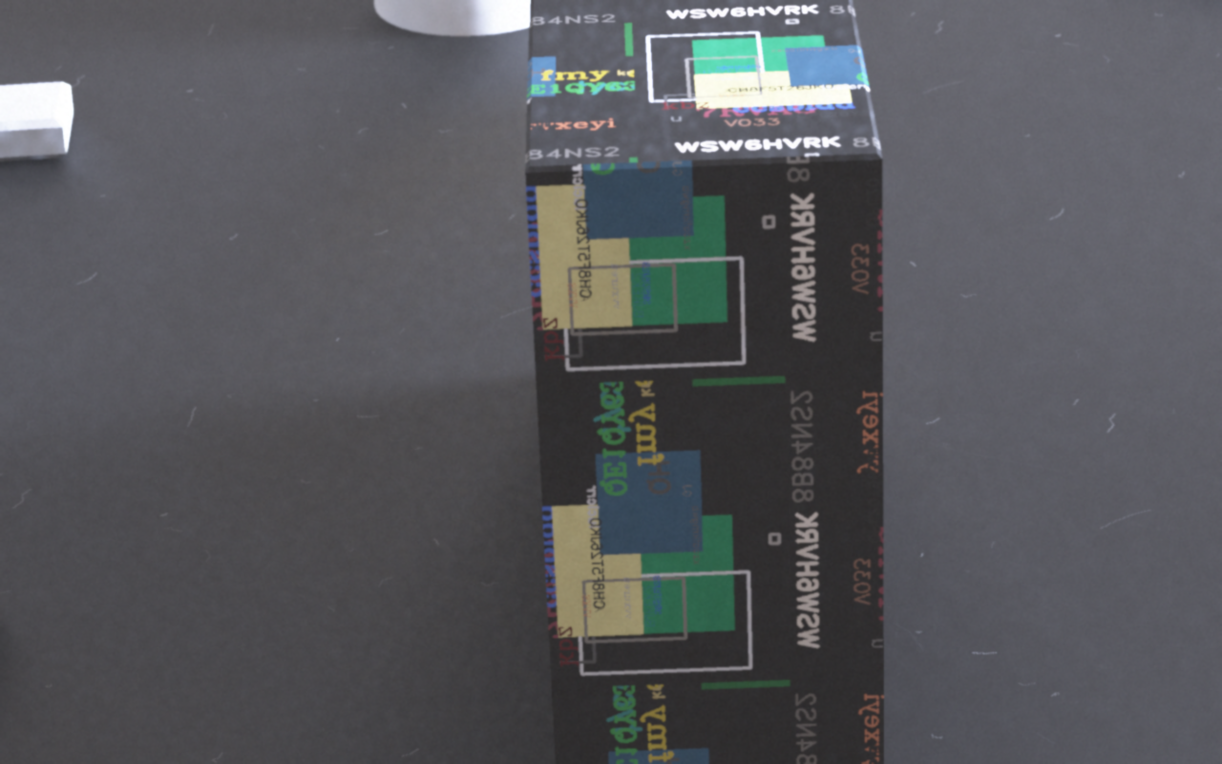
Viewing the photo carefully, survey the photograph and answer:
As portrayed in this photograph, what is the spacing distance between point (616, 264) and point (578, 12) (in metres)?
0.074

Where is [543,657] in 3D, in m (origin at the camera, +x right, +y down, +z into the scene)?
(-0.014, 0.058, 0.773)

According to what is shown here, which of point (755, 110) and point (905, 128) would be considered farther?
point (905, 128)

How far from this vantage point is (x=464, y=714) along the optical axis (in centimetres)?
75.4

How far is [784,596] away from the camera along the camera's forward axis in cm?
65.8

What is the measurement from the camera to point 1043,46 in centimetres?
106.7

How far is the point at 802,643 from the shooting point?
66.2 centimetres

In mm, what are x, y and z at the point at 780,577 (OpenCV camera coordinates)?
(30, 35, 656)

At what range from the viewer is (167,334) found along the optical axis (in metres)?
0.918

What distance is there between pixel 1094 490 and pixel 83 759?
0.238 m

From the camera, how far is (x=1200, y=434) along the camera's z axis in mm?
851

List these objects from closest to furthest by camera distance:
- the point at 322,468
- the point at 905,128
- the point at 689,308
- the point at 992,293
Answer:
the point at 689,308 → the point at 322,468 → the point at 992,293 → the point at 905,128

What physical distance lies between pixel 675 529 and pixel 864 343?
0.049 metres

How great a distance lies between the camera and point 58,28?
1.109 meters

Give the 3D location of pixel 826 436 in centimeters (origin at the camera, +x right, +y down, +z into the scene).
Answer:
(3.8, 1.0, 64.3)

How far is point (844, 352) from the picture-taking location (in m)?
0.635

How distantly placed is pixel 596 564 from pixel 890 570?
160 millimetres

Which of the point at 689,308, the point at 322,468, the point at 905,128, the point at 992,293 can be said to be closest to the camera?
the point at 689,308

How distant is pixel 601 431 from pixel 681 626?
4.2 centimetres

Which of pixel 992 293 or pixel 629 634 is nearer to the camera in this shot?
pixel 629 634

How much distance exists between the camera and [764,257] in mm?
627

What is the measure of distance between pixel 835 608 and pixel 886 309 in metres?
0.265
